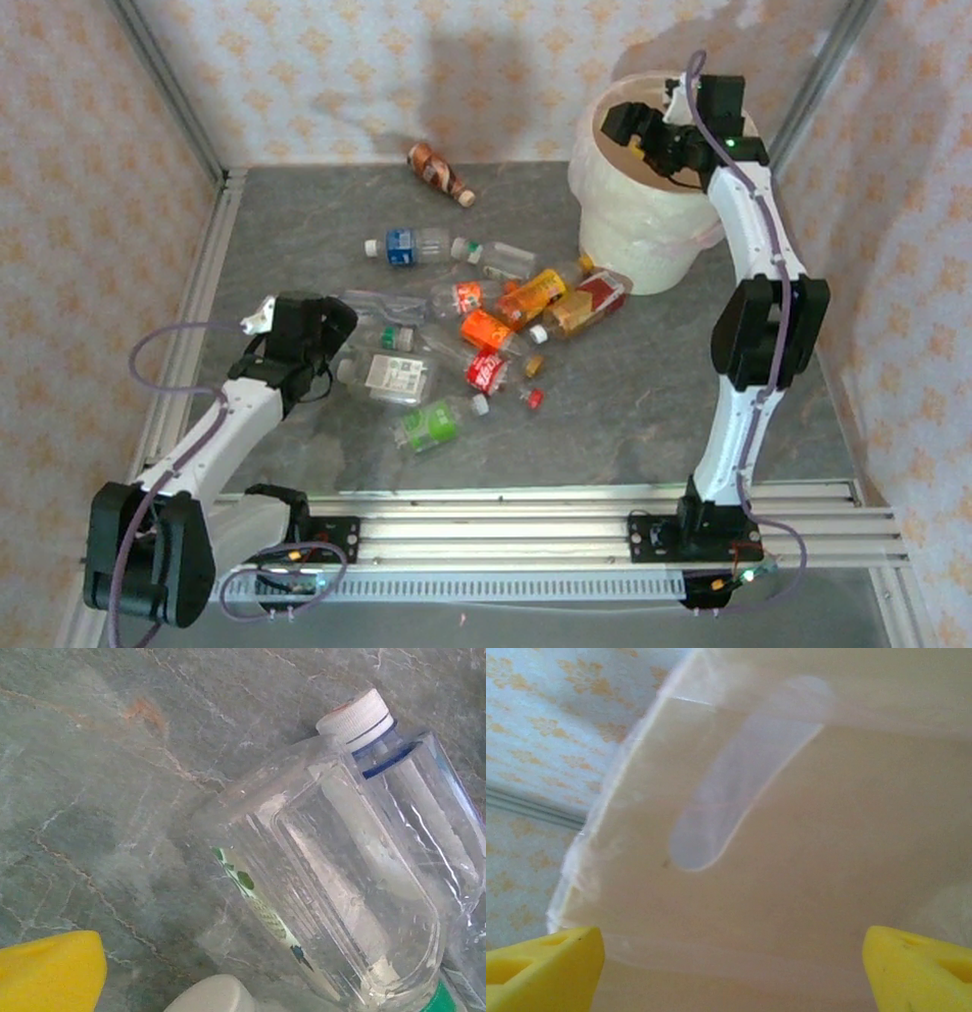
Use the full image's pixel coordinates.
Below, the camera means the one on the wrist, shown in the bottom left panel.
1. Give the along-axis distance from the fingertip plane to the white cap @ (355, 720). A rough figure will do.
10 centimetres.
2. Are the gripper and the white cap @ (355, 720) aligned to within 2.3 centimetres? Yes or no?
No.
